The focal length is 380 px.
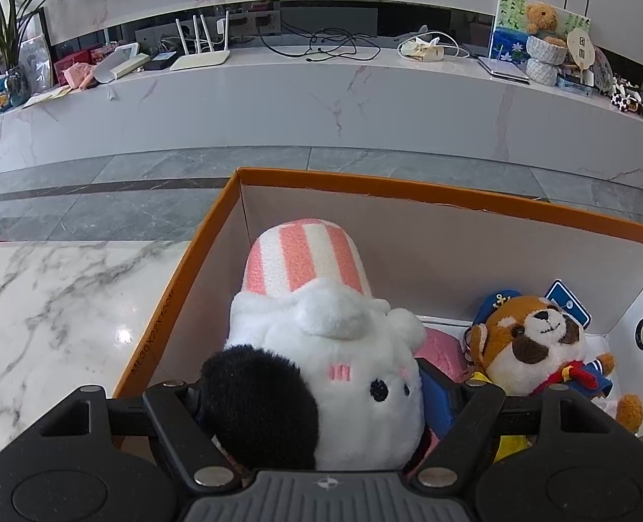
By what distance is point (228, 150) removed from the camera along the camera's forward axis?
4.136ft

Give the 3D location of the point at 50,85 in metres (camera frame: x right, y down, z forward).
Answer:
(-1.180, -0.780, 1.218)

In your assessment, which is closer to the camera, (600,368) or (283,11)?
(600,368)

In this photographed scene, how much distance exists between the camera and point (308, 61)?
3.473 ft

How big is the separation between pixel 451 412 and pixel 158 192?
117.6cm

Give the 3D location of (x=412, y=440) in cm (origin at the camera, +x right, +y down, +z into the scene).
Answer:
(2.8, 5.5, 10.6)

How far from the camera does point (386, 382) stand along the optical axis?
0.107 meters

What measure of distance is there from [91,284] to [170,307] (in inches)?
8.47

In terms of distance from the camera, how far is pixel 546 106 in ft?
3.418

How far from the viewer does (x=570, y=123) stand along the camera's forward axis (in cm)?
106.4

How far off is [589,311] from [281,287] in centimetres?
24.1

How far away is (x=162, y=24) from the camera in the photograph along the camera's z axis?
45.76 inches

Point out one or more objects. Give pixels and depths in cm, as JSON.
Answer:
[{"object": "red panda plush", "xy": [538, 342], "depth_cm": 17.5}, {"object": "orange-rimmed box", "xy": [453, 200], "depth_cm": 19.3}, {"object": "white plush toy", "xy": [325, 342], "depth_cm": 10.5}, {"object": "marble table", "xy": [29, 322], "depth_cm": 26.7}, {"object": "white TV bench", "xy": [325, 98], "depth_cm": 113.2}]

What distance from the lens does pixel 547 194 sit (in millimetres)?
1091

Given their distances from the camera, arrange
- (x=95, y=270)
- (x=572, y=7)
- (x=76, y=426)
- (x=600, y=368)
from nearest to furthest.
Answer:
(x=76, y=426) → (x=600, y=368) → (x=95, y=270) → (x=572, y=7)

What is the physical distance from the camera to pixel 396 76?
41.62 inches

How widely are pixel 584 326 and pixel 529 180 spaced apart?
3.758ft

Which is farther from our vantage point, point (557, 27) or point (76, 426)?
point (557, 27)
